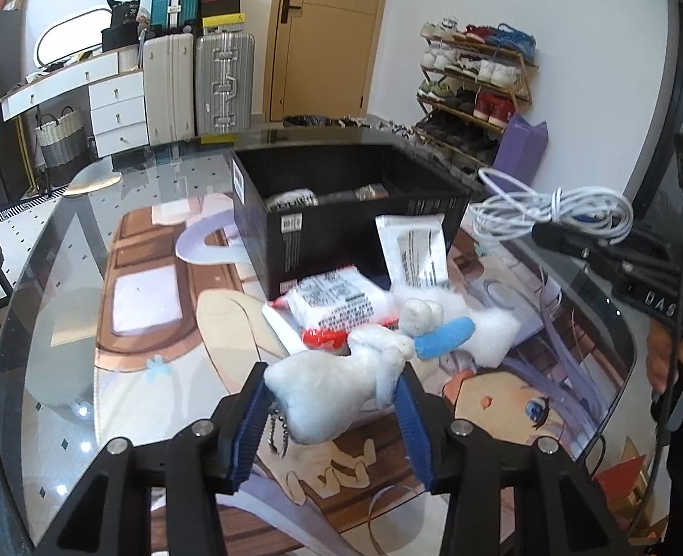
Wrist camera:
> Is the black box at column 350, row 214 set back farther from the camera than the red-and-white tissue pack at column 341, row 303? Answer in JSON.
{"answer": true}
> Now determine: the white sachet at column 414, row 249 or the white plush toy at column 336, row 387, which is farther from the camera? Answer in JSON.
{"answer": "white sachet"}
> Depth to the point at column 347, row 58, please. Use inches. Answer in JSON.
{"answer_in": 79.5}
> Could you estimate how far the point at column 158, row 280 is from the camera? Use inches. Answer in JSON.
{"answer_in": 8.2}
